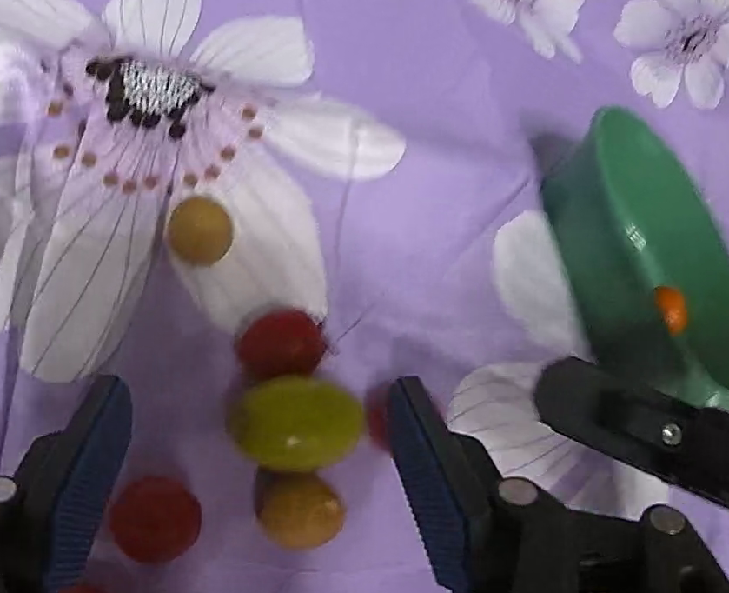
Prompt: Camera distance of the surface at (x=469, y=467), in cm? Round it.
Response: It's roughly 9 centimeters from the lens.

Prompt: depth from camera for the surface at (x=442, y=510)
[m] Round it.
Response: I'd say 0.08 meters.

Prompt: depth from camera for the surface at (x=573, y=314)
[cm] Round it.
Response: 26 centimeters from the camera.

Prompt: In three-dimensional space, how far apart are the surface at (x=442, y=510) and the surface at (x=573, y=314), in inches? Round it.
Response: approx 8 inches

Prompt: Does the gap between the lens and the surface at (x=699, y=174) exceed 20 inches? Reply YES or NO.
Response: YES

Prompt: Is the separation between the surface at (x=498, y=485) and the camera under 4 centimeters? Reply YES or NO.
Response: NO

